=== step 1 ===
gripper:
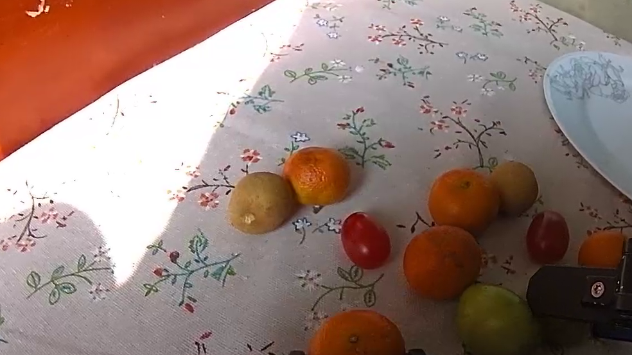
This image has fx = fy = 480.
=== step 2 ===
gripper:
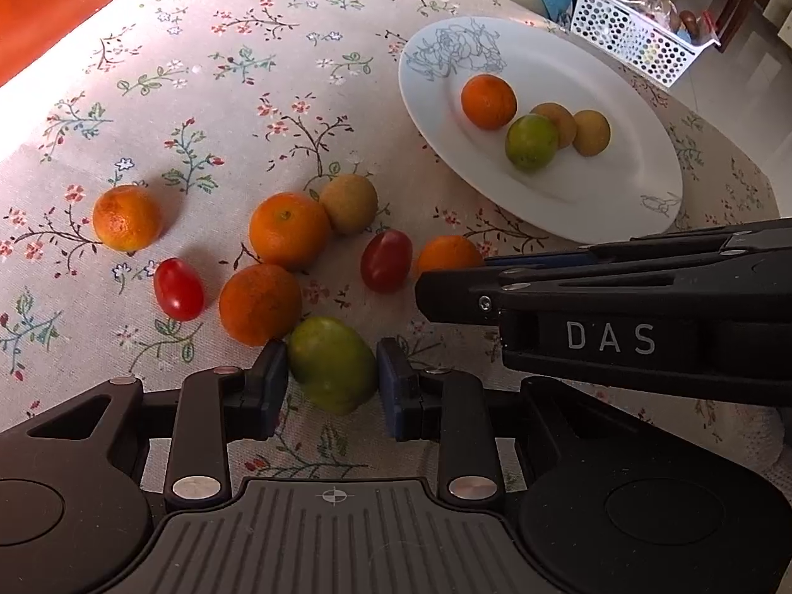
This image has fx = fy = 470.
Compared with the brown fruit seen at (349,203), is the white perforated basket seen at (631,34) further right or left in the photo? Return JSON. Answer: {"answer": "right"}
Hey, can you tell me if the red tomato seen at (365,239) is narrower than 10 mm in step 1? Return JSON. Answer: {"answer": false}
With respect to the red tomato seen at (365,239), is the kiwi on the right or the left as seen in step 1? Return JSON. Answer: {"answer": "left"}
